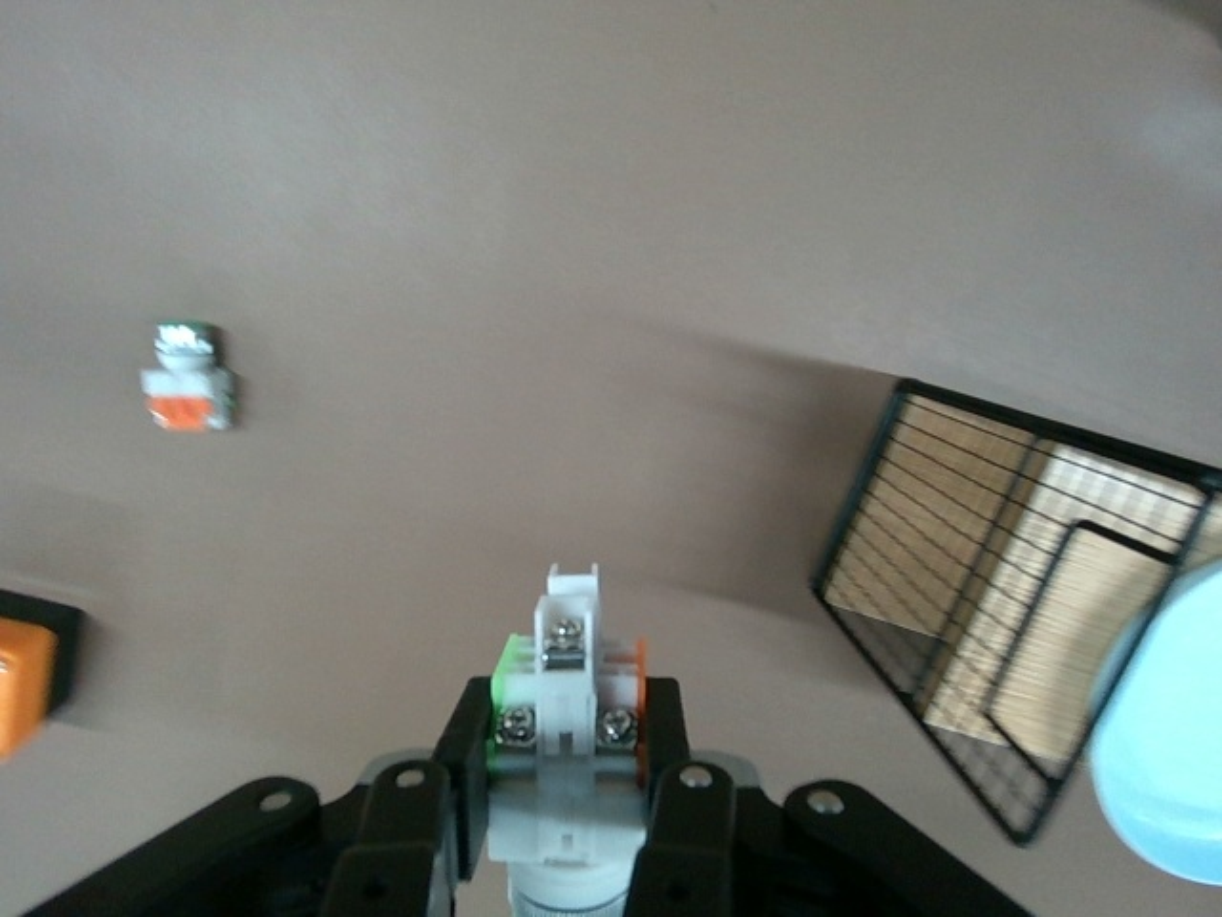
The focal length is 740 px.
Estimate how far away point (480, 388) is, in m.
0.472
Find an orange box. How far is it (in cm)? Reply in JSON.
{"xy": [27, 644], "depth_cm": 45.1}
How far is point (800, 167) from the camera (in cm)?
44.8
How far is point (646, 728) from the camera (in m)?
0.137
